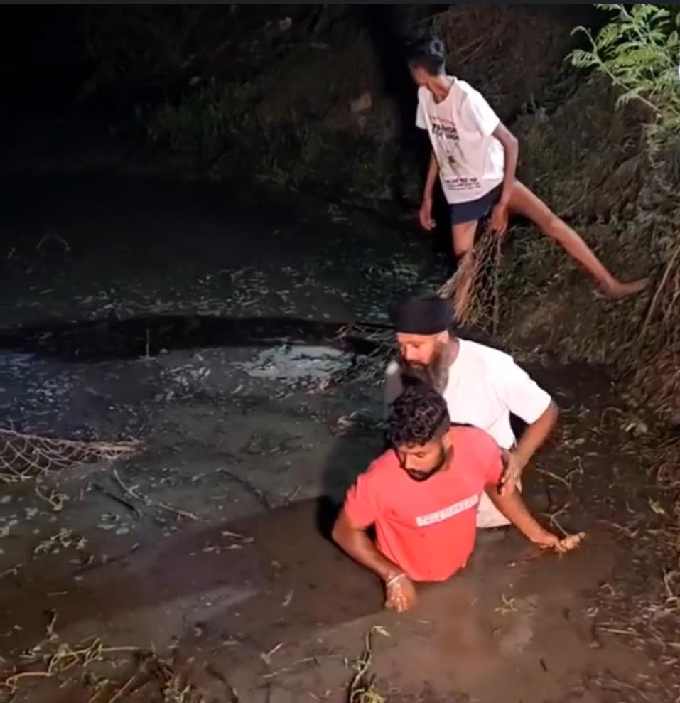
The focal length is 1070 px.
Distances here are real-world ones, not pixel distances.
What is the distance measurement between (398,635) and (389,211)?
5447mm

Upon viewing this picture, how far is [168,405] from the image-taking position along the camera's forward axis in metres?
5.79

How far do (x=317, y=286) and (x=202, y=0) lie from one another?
2.76 metres

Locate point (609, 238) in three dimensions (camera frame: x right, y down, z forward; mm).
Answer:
(1623, -681, 6449)

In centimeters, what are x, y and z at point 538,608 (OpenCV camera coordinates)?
(76, 99, 412)

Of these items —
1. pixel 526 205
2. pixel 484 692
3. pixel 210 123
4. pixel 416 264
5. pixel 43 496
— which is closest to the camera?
pixel 484 692

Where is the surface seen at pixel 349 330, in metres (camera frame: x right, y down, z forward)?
(0.06, -0.13, 6.65)

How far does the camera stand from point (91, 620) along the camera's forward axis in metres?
4.10

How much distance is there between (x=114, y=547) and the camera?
4555 mm

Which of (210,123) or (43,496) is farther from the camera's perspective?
(210,123)

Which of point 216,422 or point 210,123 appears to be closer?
point 216,422

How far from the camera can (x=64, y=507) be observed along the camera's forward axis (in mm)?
4840

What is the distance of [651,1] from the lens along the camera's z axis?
5023 millimetres

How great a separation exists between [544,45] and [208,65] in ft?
14.2

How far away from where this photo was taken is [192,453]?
5.30 metres

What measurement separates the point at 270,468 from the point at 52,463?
1.05 meters

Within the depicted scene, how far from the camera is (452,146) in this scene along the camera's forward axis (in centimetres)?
600

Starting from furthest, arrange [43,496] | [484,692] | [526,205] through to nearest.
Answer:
[526,205] > [43,496] > [484,692]

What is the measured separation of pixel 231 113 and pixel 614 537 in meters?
7.17

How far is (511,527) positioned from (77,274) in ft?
14.2

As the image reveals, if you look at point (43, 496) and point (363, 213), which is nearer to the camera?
point (43, 496)

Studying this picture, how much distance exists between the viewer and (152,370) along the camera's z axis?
622 centimetres

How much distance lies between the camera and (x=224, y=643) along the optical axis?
13.0 feet
